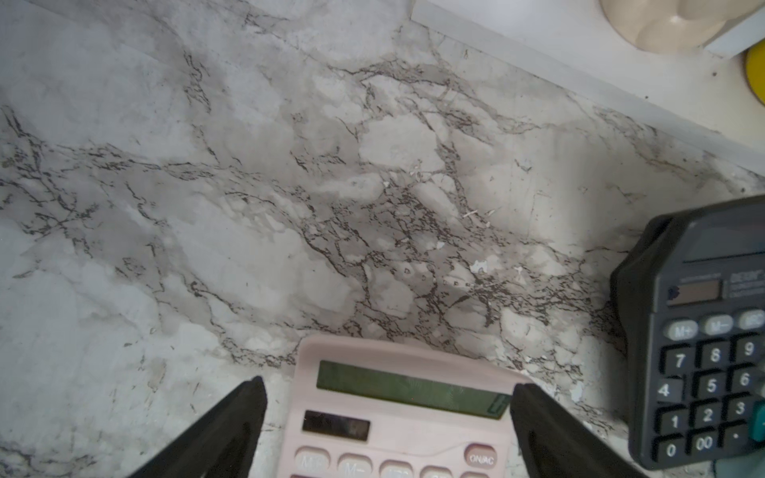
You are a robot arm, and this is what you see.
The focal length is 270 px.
Operator: closest to fingertips? the pale pink plastic desk calculator at (397,410) / the black calculator at (689,279)
Robot: The pale pink plastic desk calculator
